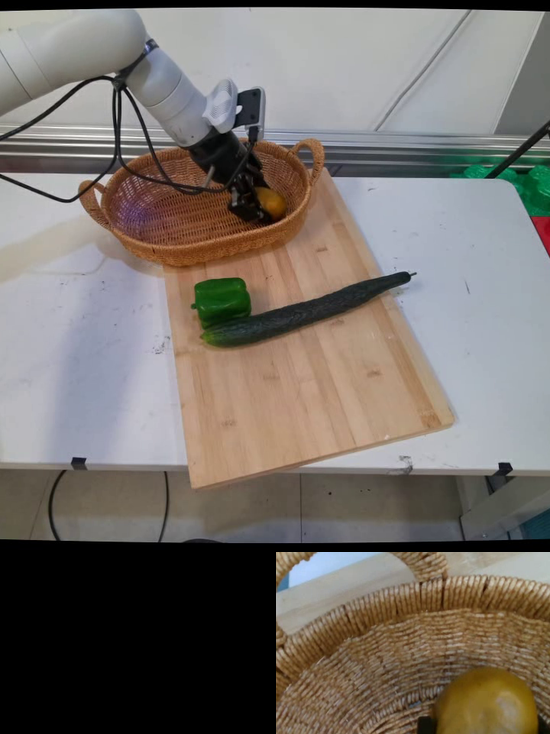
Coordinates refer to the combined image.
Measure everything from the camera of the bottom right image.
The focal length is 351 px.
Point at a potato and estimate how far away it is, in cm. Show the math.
Pixel: (485, 706)
Endpoints: (435, 731), (538, 726)
Span in the image = sqrt((538 - 435)^2 + (731 - 726)^2) = 103 px
Physical span ≈ 4.7 cm
Depth = focal length * physical span / span in the image = 351 * 4.7 / 103 = 16.0 cm
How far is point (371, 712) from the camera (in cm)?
23.7
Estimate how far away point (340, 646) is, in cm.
20.3
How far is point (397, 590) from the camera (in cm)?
18.1
